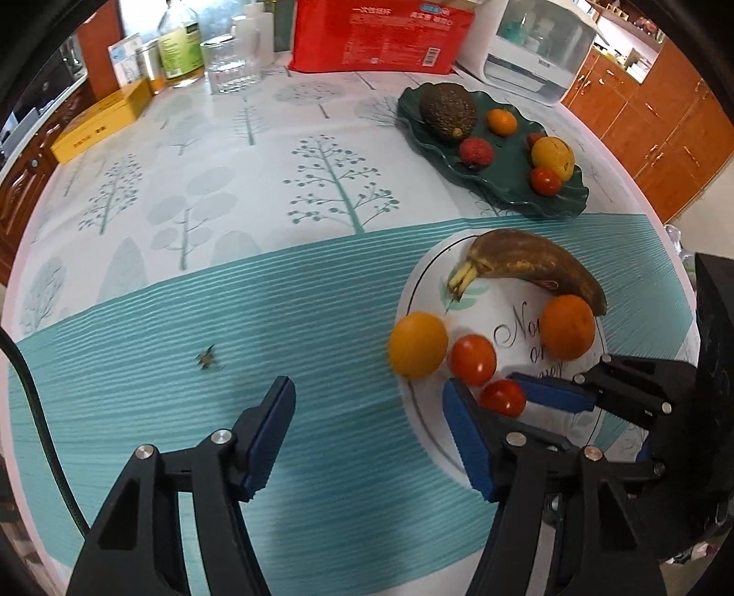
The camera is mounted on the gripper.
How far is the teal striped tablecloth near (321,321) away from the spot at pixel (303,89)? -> 31.7 centimetres
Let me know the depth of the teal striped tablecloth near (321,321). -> 16.5 centimetres
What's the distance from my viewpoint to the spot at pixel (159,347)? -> 14.3 centimetres
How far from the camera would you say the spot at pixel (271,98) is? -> 26.0 centimetres
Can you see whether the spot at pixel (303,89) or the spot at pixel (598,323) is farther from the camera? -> the spot at pixel (303,89)
